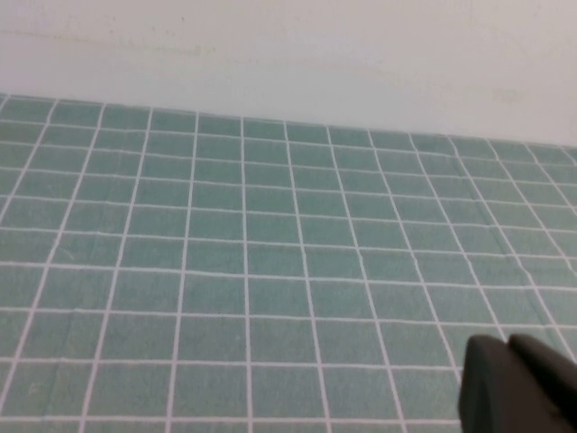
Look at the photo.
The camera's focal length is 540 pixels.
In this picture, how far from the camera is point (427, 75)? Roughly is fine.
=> Around 55cm.
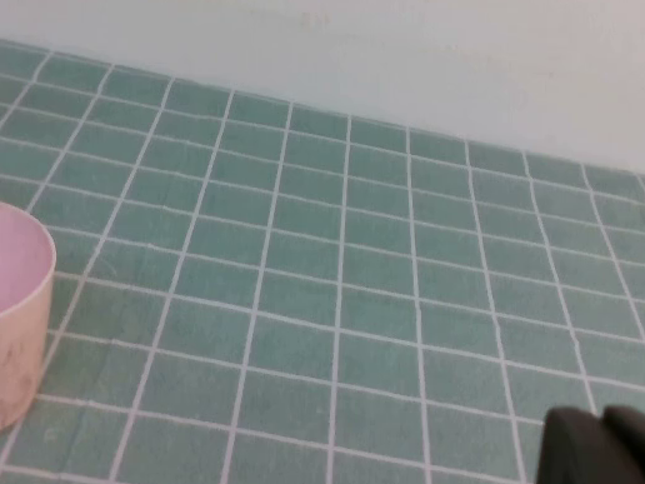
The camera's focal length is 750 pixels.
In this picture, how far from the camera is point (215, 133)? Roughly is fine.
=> Around 50cm.
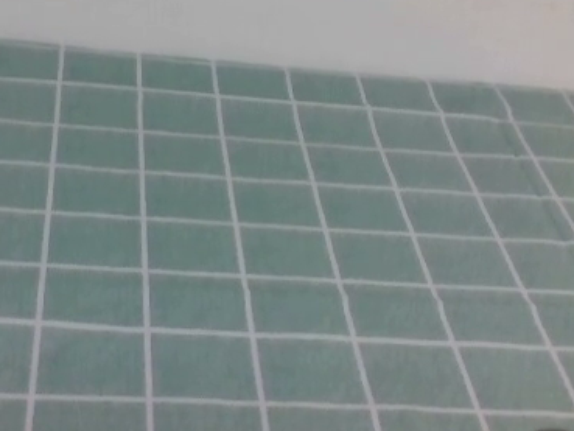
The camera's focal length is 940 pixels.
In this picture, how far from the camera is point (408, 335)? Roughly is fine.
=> Around 42cm.
